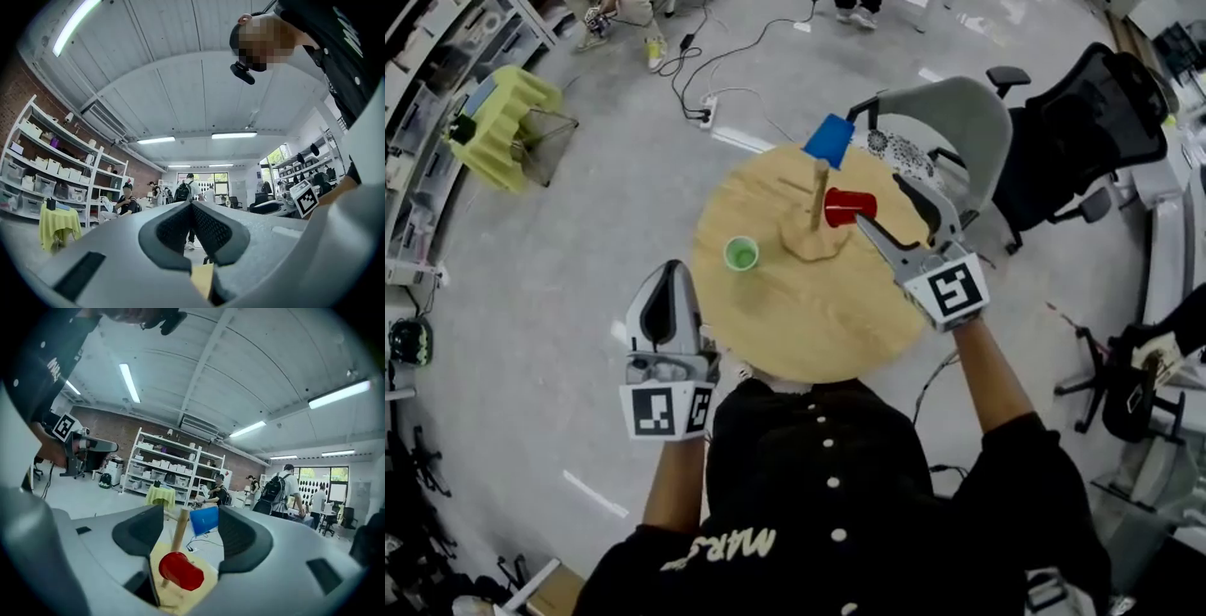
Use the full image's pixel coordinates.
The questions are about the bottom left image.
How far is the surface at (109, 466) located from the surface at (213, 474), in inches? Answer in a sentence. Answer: Measured in 3D, the distance from the surface at (109, 466) to the surface at (213, 474) is 149.9in.
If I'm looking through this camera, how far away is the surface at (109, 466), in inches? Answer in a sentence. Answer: The surface at (109, 466) appears at a camera distance of 90.6in.
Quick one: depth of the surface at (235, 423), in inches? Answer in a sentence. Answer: The camera sees the surface at (235, 423) at a depth of 104.2in.
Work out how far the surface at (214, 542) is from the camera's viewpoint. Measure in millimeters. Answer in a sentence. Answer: Measured from the camera, the surface at (214, 542) is 1280mm away.
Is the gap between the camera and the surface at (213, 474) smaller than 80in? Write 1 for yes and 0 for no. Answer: 0
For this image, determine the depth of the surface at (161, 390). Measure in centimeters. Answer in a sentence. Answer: Relative to the camera, the surface at (161, 390) sits at a depth of 198.3cm.
